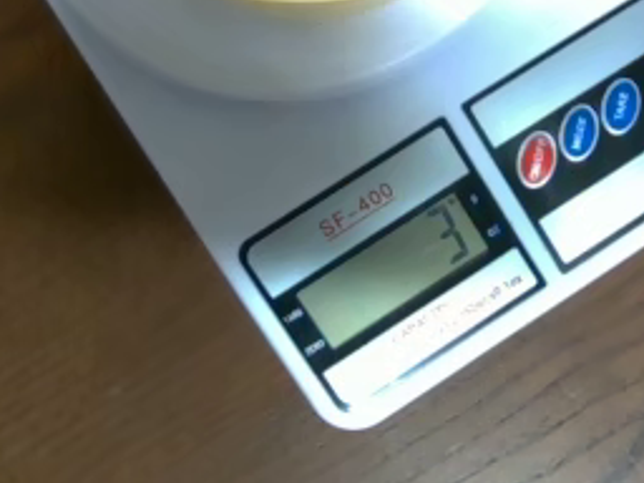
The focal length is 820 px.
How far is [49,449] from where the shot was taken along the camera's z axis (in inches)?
9.67

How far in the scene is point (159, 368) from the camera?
0.245 meters

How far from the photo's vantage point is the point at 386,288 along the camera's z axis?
0.225 meters

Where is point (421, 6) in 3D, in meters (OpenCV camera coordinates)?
(0.026, -0.059, 0.207)

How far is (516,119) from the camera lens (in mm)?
223

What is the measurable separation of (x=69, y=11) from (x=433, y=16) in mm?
94

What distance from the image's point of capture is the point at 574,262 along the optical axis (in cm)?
22.5

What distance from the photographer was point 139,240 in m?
0.249

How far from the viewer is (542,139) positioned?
0.224m

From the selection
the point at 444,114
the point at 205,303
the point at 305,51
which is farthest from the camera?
the point at 205,303

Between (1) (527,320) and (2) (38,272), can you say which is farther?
(2) (38,272)

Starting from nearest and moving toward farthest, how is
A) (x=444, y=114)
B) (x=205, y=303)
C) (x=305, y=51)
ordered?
(x=305, y=51) < (x=444, y=114) < (x=205, y=303)

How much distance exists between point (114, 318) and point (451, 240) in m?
0.101

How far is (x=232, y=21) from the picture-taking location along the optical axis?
0.195 meters

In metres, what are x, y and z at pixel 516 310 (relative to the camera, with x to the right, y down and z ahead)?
(0.055, 0.020, 0.225)

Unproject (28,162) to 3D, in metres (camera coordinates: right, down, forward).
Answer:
(-0.084, -0.023, 0.252)

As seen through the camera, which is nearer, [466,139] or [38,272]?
[466,139]

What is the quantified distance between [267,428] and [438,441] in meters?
0.051

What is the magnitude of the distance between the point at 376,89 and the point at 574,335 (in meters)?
0.094

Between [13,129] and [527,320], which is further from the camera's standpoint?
[13,129]

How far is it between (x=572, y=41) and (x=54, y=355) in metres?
0.173

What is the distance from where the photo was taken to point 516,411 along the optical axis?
23.8 centimetres

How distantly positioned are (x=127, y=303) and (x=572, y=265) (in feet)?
0.424
